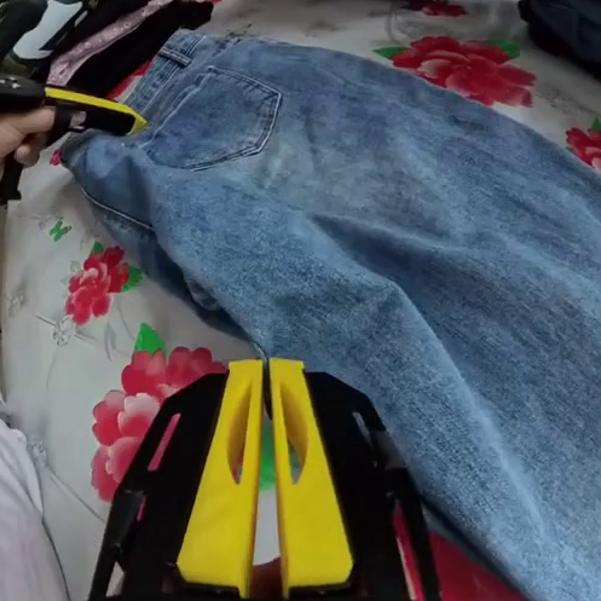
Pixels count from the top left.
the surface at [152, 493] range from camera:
0.06 m.
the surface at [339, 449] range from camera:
0.08 m.
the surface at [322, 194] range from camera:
0.21 m.
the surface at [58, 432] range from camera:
0.22 m.
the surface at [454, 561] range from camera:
0.12 m.
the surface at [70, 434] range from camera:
0.22 m.
